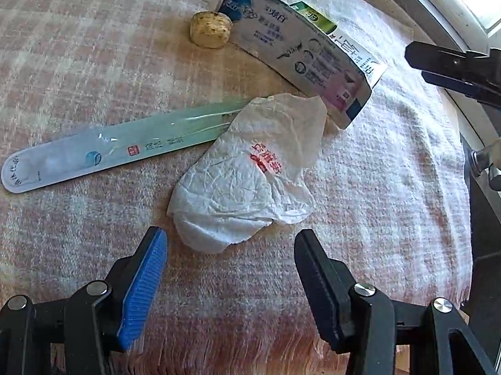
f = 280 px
Is a crumpled white wrapper visible? yes
What's the distance from my viewpoint to the checked cloth near x=53, y=25 in meters? 0.178
Tell me the distance from the viewpoint to the long toothbrush package near x=118, y=149. Measure in meters. 0.162
